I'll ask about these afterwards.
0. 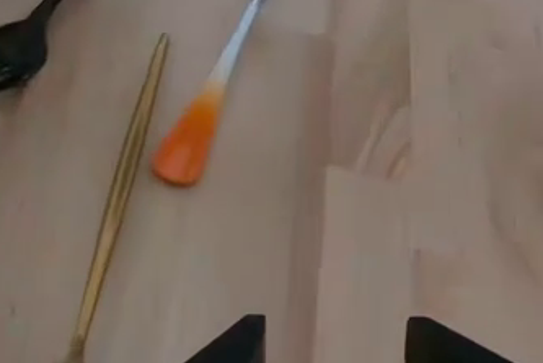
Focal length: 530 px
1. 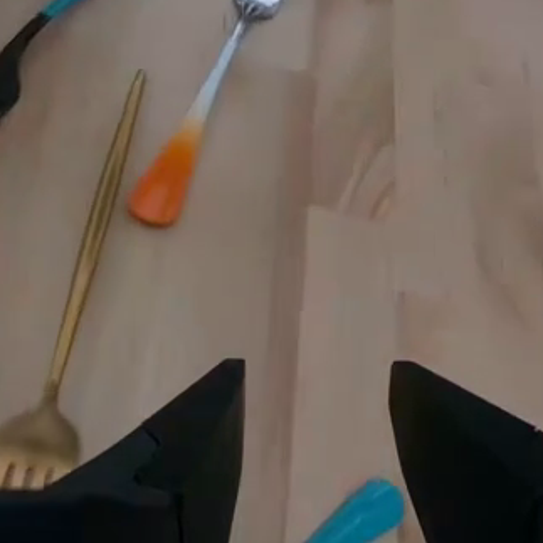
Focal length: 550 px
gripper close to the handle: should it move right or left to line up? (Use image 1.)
Left
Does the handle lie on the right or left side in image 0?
Left
